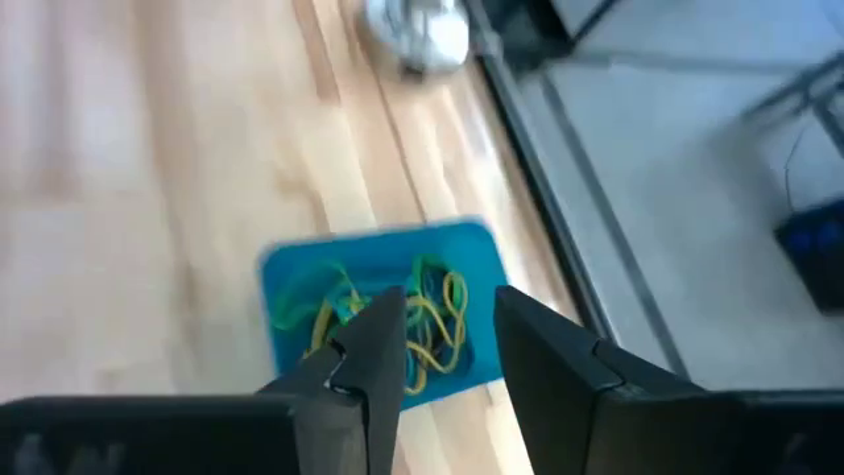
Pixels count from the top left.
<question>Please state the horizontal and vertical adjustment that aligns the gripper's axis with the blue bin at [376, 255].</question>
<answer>46mm left, then 81mm down</answer>
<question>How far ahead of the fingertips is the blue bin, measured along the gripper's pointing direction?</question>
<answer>approx. 223mm</answer>
